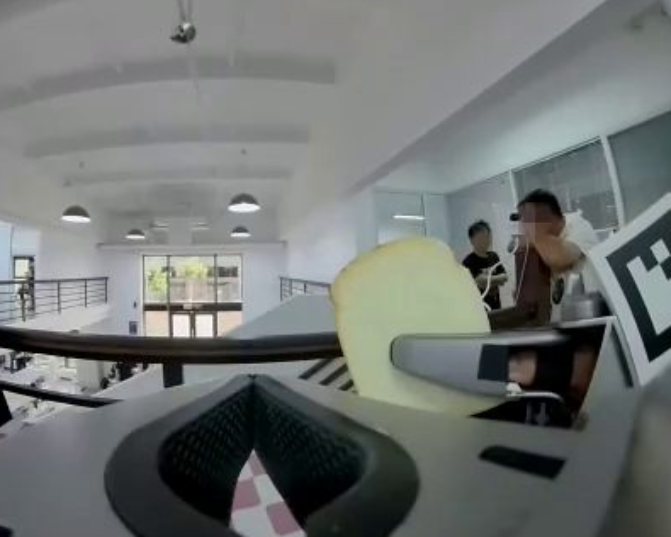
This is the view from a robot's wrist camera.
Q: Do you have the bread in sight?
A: Yes.
